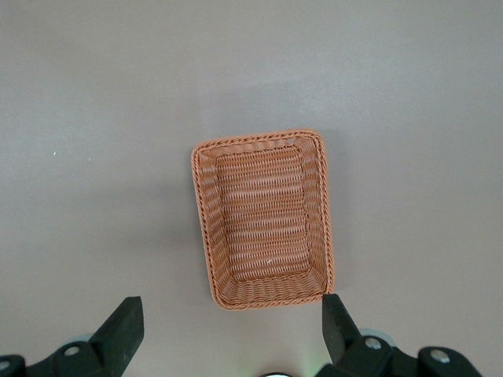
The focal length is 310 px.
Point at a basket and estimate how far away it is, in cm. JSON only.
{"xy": [261, 184], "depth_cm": 61.3}
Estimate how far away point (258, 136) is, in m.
0.55
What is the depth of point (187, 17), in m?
0.56
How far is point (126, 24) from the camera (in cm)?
56.7
